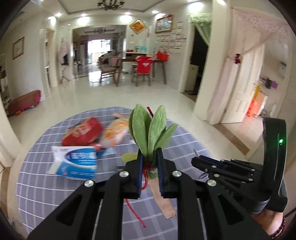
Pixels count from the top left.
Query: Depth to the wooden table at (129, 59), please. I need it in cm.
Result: 246.8 centimetres
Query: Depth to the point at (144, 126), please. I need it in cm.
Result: 11.4 centimetres
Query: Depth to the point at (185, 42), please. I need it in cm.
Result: 206.2 centimetres
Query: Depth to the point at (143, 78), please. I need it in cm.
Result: 315.8 centimetres
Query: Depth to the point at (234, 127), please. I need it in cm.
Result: 171.0 centimetres
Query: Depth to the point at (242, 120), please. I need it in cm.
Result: 188.1 centimetres
